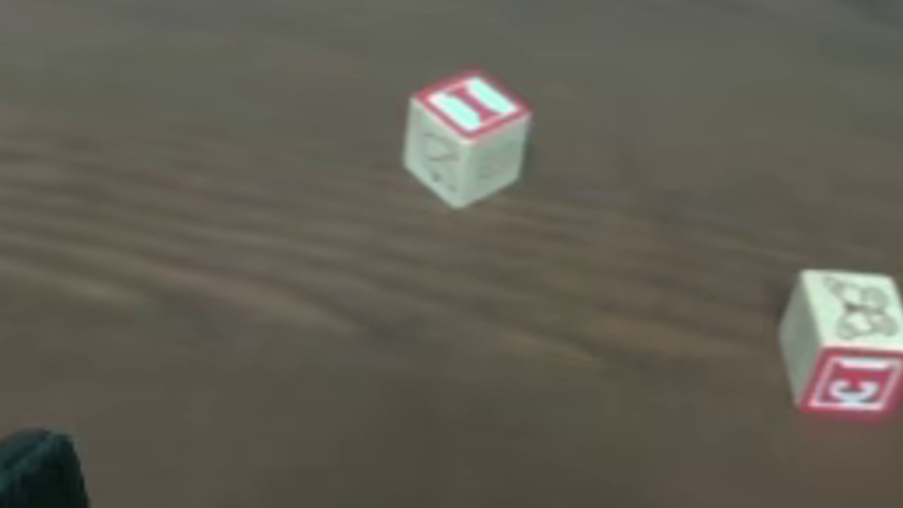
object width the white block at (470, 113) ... 4.0 cm.
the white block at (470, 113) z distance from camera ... 37.9 cm.
